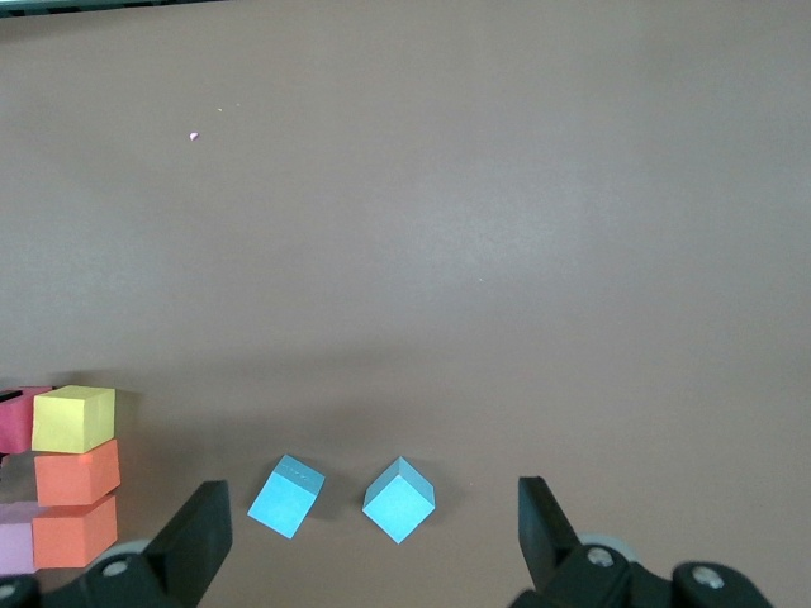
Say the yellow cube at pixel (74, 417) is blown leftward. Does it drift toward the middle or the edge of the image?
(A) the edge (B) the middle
(A)
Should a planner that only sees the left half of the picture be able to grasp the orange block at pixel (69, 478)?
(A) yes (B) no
(A)
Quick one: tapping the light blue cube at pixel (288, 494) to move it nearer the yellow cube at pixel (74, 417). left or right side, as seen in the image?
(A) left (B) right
(B)
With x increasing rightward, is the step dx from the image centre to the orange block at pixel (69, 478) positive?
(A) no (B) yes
(A)
